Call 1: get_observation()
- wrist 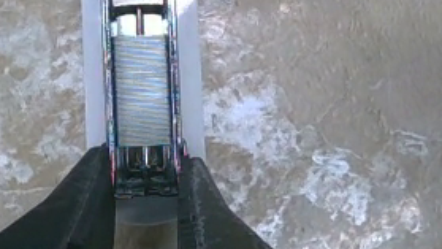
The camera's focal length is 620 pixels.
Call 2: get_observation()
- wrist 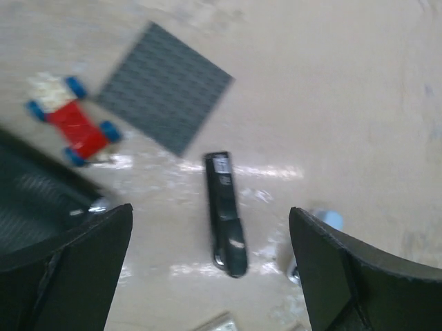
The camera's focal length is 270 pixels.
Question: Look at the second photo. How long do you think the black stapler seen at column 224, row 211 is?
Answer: That's around 14.3 cm.

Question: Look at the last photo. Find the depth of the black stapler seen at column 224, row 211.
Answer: That's 30.3 cm.

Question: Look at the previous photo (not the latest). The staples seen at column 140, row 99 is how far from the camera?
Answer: The staples seen at column 140, row 99 sits about 14.0 cm away.

